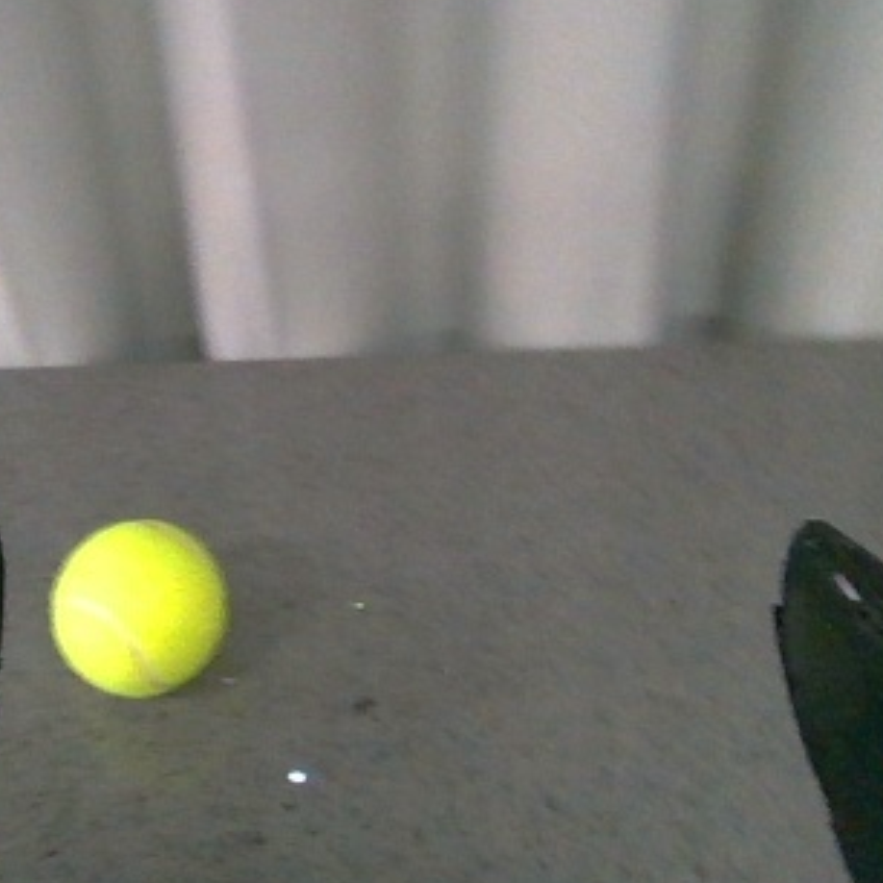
the tennis ball at pixel <142, 595> distance from lens: 44.6 cm.
the tennis ball at pixel <142, 595> est. width: 6.9 cm.
